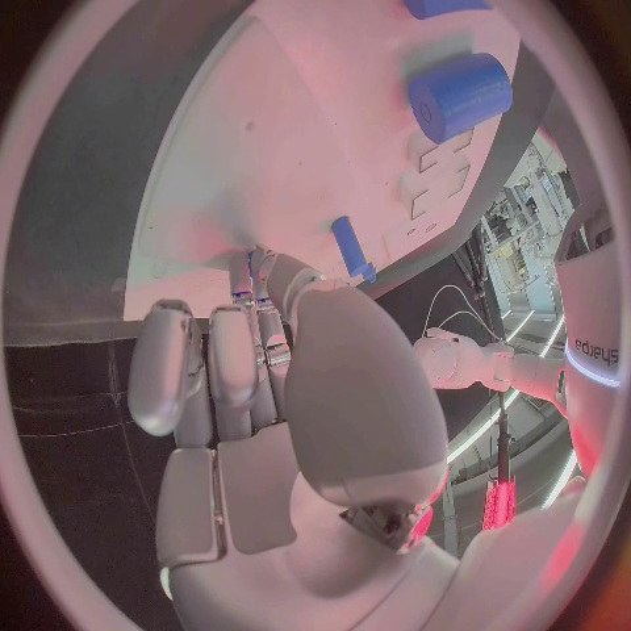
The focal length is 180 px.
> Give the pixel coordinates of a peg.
[350, 245]
